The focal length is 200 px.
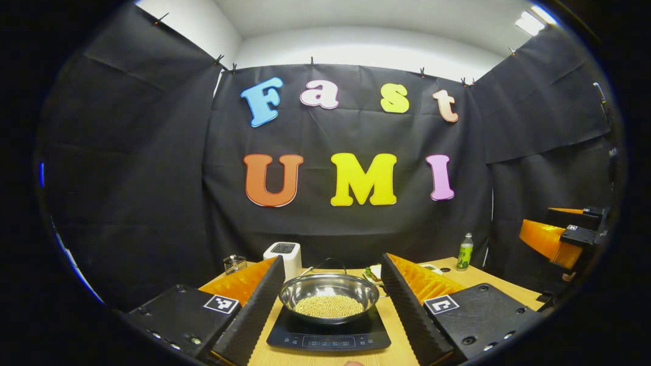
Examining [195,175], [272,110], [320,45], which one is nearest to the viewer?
[195,175]

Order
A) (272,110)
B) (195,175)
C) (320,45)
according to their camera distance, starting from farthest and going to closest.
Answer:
(320,45), (272,110), (195,175)

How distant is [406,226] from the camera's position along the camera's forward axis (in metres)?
0.94

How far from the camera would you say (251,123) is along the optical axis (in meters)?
1.00

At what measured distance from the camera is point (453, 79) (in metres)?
1.14

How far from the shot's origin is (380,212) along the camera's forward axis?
0.97m

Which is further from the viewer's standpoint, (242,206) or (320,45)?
(320,45)

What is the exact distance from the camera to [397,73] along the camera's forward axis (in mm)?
1088

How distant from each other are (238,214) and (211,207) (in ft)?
0.57

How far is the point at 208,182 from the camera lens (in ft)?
3.10

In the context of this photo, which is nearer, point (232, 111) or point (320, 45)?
point (232, 111)

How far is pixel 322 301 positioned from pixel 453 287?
524 mm

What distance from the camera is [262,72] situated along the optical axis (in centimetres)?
104.3

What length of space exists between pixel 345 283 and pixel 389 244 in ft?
1.61

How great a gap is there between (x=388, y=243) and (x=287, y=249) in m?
0.52

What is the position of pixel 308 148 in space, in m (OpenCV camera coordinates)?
(-0.090, -0.206, 1.015)

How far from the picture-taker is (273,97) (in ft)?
3.38

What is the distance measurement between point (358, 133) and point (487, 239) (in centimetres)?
112.4

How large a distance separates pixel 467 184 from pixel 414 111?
0.61 m

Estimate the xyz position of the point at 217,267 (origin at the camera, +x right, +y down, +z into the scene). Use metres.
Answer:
(-0.634, 0.564, 0.907)

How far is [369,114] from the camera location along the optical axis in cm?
104.1

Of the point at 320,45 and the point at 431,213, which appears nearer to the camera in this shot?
the point at 431,213

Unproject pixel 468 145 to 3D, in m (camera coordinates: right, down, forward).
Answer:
(0.900, -0.263, 0.962)
